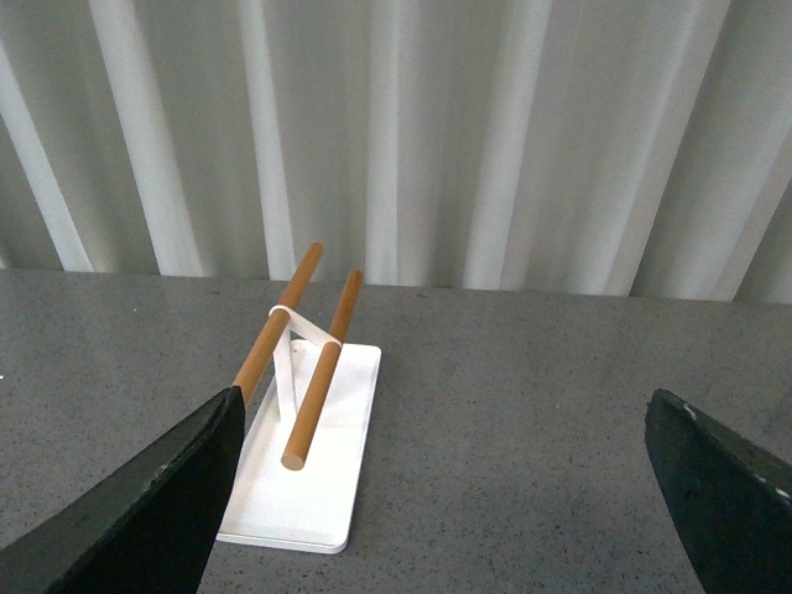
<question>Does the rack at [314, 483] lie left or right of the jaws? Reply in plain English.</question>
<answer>Relative to the gripper, the rack at [314, 483] is on the left.</answer>
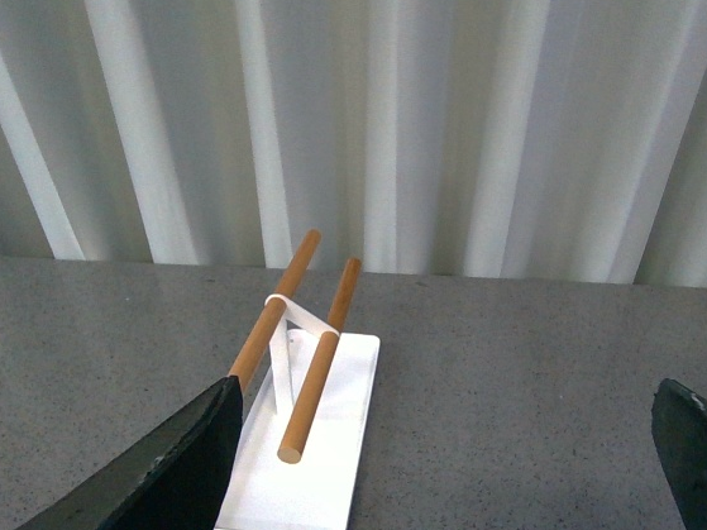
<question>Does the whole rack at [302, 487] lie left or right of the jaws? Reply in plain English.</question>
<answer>Relative to the gripper, the whole rack at [302, 487] is on the left.</answer>
